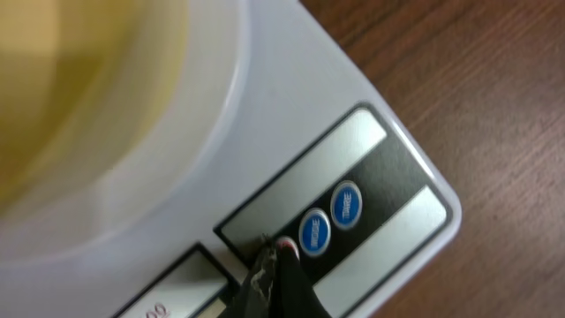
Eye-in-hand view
Prompt: Estimate the camera's range to point (283, 17). No need to be exact.
Response: 10 cm

Prompt: Could you tell me how far apart point (141, 245) and point (337, 169) really are? No need to be exact.
Response: 7 cm

Prompt: Find the distance between point (18, 26) and point (364, 238). No need to be exact.
Response: 12 cm

Prompt: What is the depth value of point (364, 238)? No need to be exact.
Response: 10 cm

Prompt: Say which is nearer to the lens: point (18, 26) or point (443, 208).
Response: point (18, 26)

Prompt: Which one's further back, point (468, 188) or point (141, 245)?
Response: point (468, 188)

Prompt: Say the depth of point (337, 169). No need to be exact.
Response: 10 cm

Prompt: Give me the direct distance from point (283, 17) to point (443, 208). No need to be exact.
Response: 9 cm

